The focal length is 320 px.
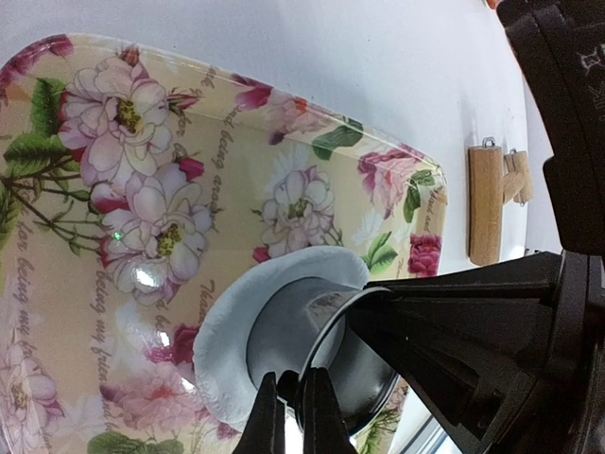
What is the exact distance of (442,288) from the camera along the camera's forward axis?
0.100m

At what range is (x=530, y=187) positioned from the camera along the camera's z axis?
1.050ft

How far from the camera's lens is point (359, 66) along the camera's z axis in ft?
0.467

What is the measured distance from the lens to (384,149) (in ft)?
0.458

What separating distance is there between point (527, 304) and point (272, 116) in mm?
97

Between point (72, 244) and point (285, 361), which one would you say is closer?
point (72, 244)

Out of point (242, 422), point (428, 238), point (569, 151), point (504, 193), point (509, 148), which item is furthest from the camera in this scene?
point (509, 148)

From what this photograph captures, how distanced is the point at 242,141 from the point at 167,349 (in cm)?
7.3

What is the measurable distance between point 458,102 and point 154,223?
239 mm

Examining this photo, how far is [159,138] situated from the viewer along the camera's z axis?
86 millimetres

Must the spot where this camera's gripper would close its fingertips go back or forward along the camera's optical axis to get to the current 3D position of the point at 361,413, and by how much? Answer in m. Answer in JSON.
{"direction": "forward", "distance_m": 0.019}

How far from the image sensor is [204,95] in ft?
0.282

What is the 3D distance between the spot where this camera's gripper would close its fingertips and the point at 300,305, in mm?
27

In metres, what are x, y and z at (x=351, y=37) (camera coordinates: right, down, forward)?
(0.027, -0.088, 0.136)

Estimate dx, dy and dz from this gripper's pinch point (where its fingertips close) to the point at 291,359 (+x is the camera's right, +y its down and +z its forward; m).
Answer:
(-0.001, -0.008, 0.001)

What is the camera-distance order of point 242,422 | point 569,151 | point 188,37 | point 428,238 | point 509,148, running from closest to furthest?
point 569,151, point 188,37, point 242,422, point 428,238, point 509,148

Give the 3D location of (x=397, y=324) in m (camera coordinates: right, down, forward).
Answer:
(0.035, 0.035, 0.103)

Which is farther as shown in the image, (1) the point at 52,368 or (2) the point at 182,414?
(2) the point at 182,414

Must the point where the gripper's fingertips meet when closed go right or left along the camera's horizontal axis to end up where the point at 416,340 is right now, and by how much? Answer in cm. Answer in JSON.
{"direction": "right", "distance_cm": 4.0}

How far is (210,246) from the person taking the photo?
0.101 m

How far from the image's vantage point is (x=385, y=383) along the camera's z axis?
0.120m

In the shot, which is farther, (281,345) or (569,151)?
(281,345)

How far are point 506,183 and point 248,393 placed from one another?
0.993ft

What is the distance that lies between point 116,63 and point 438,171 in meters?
0.166

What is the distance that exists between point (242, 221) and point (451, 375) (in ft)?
0.306

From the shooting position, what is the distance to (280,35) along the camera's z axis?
11.1 cm

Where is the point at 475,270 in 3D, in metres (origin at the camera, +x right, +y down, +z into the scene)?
(0.063, 0.017, 0.099)
